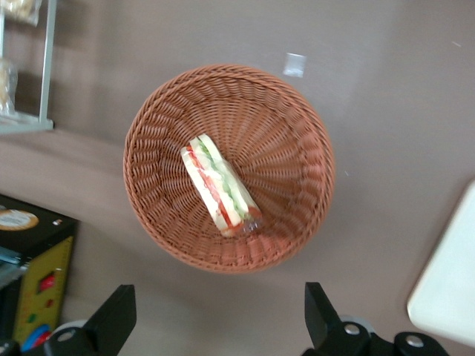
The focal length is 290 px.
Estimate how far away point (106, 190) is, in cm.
47.7
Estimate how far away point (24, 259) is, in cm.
38.4
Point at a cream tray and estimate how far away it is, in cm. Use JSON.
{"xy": [448, 289], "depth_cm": 46.3}
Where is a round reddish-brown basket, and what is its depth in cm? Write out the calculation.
Pixel: (297, 133)
Edge pixels: (123, 169), (334, 169)
Size in the image = 334 - 123 = 211 px
True size: about 29.0 cm
Distance from the camera = focal length * true size / size in the image = 290 * 29.0 / 211 = 39.9 cm
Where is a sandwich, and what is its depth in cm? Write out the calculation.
Pixel: (220, 186)
Edge pixels: (202, 198), (236, 175)
Size in the image = sqrt((236 - 202)^2 + (198 - 175)^2) = 41 px
True size: about 5.1 cm
Distance from the camera = focal length * true size / size in the image = 290 * 5.1 / 41 = 36.1 cm
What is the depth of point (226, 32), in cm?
40.5
